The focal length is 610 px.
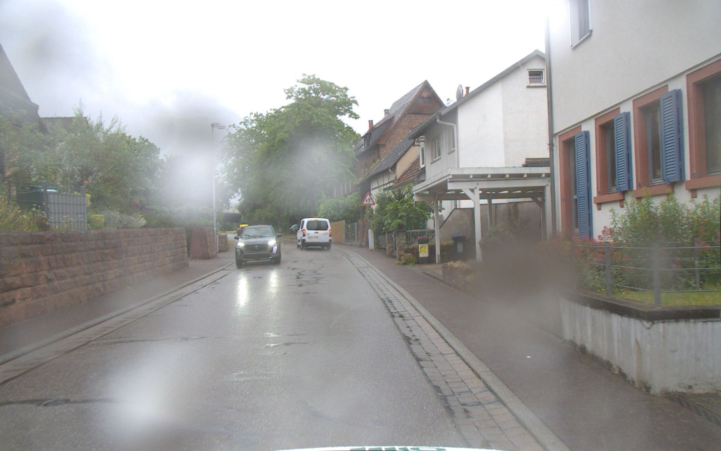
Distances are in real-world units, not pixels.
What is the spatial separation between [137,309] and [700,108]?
34.4ft

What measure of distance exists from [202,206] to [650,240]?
148 ft

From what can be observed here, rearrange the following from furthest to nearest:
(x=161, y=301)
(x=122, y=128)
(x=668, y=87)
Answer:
1. (x=122, y=128)
2. (x=161, y=301)
3. (x=668, y=87)

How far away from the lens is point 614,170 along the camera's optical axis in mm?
11926

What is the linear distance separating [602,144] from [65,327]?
34.5ft

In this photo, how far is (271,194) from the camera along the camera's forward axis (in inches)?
2722

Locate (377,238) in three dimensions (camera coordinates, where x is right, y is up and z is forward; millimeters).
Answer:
(605, -854, 31867)

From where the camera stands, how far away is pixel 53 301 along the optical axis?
443 inches

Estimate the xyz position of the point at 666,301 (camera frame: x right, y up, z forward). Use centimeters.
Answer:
(309, -78, 625)

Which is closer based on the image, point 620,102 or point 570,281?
point 570,281

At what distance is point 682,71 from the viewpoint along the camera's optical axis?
9.46m

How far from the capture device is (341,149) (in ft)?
194

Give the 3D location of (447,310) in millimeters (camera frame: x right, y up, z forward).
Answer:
(1397, -1461, 10522)

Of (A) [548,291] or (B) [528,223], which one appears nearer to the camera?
(A) [548,291]

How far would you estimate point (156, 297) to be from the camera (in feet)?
45.0

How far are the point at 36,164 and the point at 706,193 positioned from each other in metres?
16.0

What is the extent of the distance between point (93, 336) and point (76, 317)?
182cm

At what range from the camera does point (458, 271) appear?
13251mm

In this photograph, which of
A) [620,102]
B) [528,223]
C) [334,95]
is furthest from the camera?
[334,95]

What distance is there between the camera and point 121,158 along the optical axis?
711 inches

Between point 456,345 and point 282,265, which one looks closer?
point 456,345

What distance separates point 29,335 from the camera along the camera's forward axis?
8859 mm

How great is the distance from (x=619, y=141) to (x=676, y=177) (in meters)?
2.49
